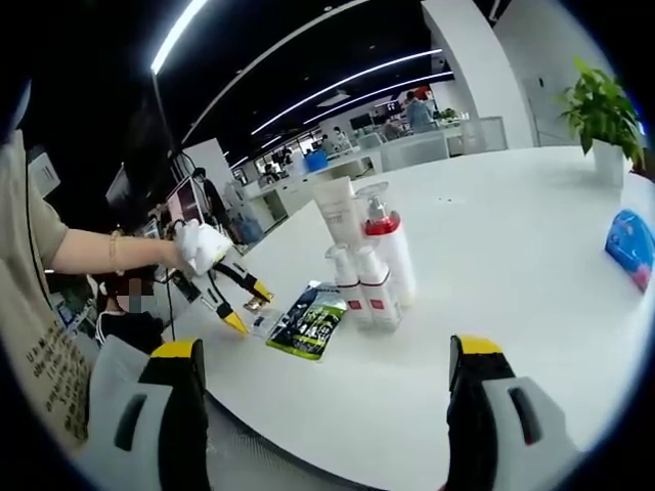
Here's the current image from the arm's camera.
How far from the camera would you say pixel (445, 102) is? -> 3.765 m
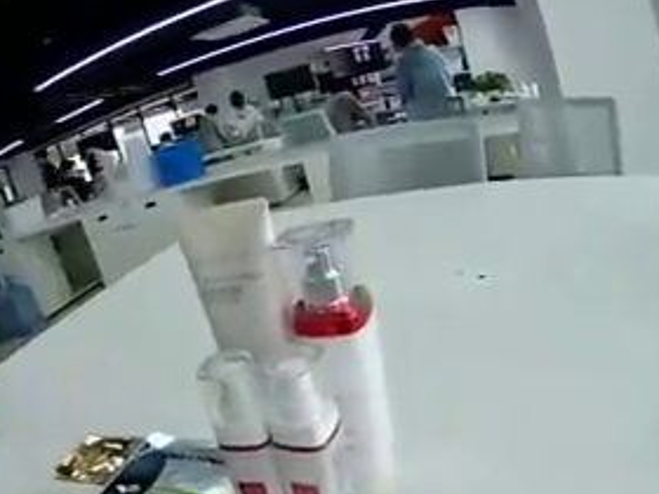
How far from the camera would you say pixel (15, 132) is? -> 4.563 m
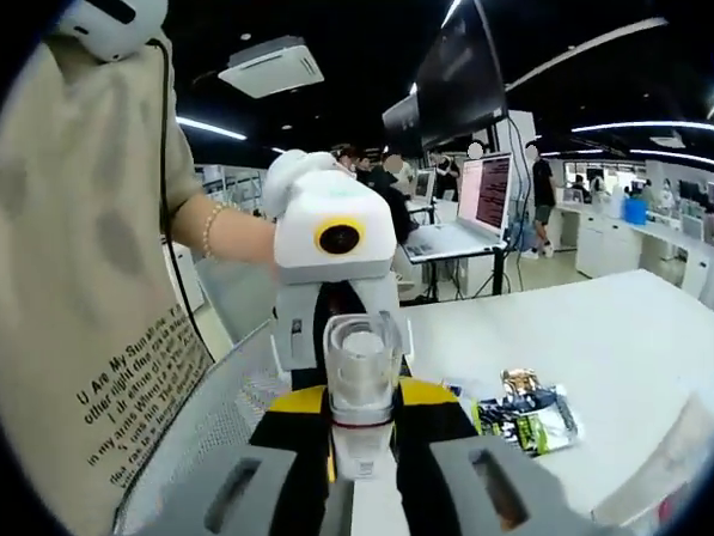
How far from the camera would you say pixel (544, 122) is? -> 3.140 m
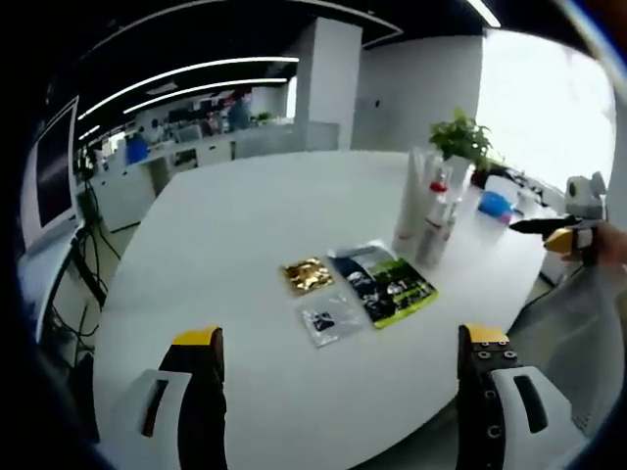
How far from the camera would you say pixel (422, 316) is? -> 0.247 m
